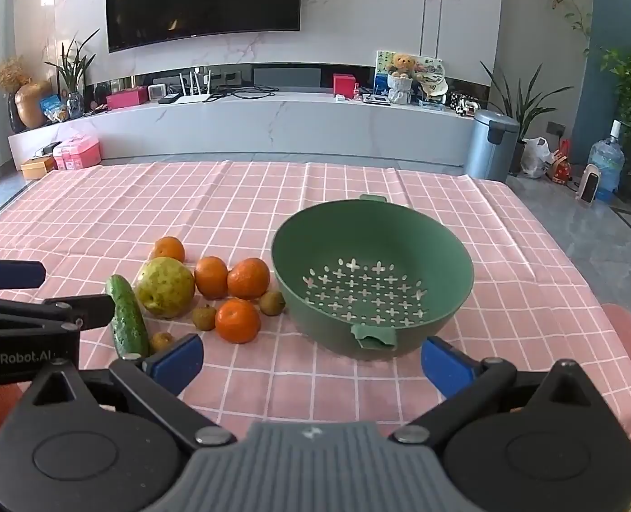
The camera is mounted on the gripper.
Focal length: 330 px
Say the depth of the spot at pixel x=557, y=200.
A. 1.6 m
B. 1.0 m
A.
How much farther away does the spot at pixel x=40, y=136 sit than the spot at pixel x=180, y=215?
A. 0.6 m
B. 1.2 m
B.
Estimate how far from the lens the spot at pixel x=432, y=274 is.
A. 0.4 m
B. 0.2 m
A.
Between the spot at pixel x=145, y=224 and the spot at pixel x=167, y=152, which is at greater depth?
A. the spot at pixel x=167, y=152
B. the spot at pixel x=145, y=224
A.
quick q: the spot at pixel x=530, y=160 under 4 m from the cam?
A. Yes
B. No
A.
